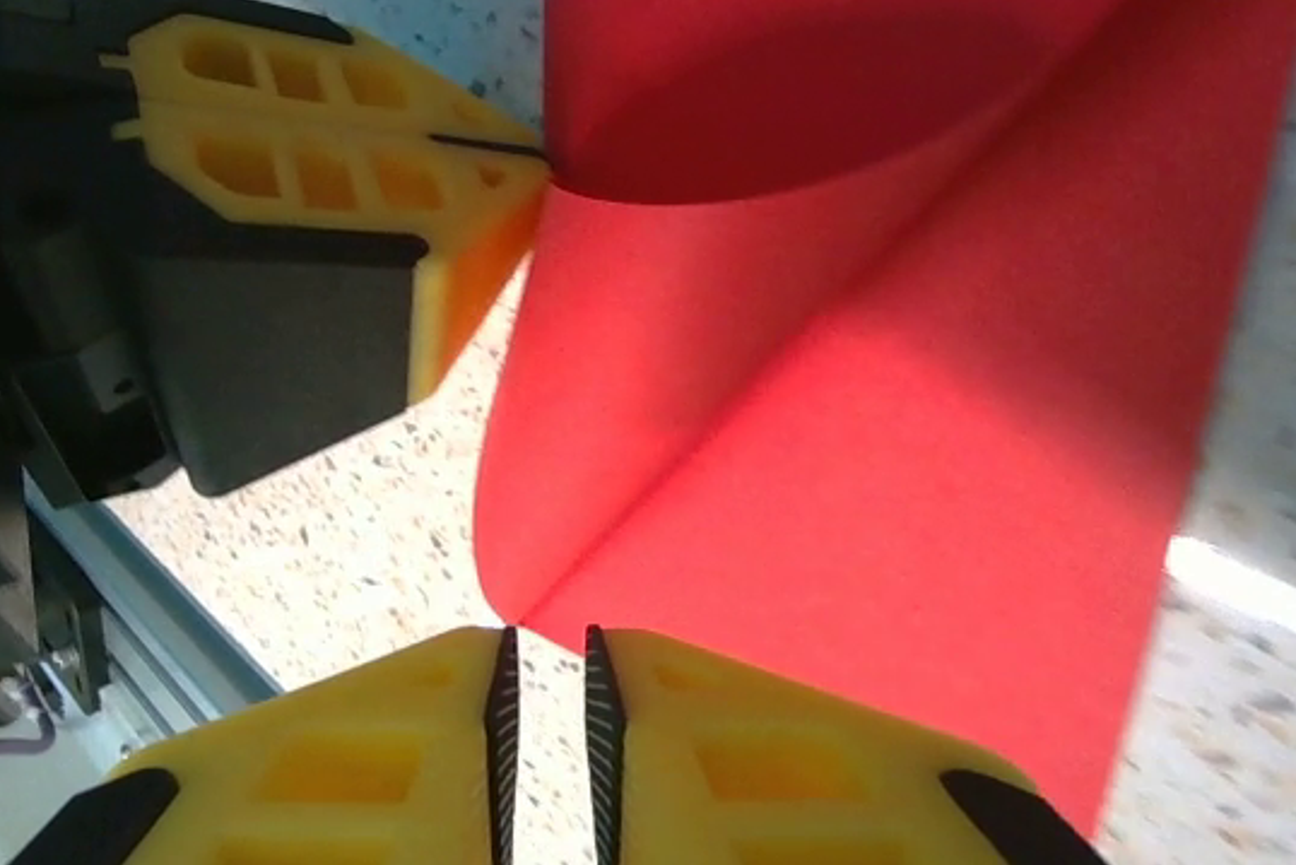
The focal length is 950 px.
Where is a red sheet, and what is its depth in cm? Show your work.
Pixel: (923, 37)
Edge pixels: (546, 220), (1234, 286)
Apparent size = sqrt((1234 - 546)^2 + (286 - 220)^2) = 691 px
Physical size: about 8.6 cm
Depth = focal length * physical size / apparent size = 950 * 8.6 / 691 = 11.8 cm
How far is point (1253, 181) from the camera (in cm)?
9.0
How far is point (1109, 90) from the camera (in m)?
0.097
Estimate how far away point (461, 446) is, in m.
0.191
